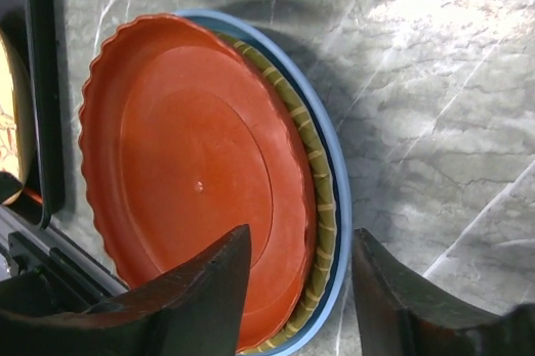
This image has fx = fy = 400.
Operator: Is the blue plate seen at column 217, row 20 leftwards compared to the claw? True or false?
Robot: true
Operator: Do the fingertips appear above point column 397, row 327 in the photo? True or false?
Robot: true
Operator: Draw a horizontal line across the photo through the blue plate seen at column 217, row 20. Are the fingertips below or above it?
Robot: below
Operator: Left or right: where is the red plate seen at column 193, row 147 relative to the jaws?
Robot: left
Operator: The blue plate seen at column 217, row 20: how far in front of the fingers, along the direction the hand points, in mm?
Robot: 99 millimetres
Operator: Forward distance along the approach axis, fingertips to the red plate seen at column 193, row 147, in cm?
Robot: 7.2 centimetres
